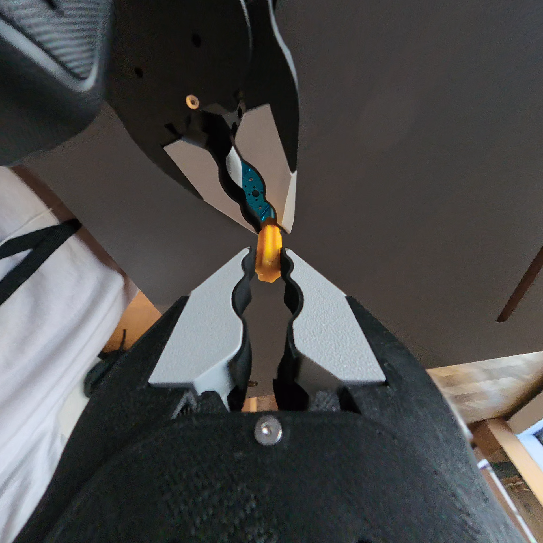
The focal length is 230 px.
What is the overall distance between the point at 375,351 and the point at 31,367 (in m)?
0.345

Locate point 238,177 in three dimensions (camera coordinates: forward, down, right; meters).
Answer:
(0.185, -0.076, -0.027)

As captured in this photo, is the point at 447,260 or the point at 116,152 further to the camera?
the point at 447,260

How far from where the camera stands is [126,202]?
0.833ft

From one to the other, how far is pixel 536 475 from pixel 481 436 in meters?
0.794

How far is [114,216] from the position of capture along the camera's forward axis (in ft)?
0.863

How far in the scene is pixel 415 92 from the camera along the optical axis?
8.10 inches

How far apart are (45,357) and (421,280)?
19.84 inches

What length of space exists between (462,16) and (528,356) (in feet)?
14.546

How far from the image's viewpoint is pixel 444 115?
0.218 metres

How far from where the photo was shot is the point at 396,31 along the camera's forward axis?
18.0 centimetres

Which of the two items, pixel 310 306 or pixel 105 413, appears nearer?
pixel 105 413

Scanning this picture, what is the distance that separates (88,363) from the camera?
0.297 meters

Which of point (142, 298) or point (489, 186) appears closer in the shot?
point (489, 186)

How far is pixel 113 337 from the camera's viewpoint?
2318mm

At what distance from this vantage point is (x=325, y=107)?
0.209 m

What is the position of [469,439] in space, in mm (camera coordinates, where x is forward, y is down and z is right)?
(4825, 3561, 4202)
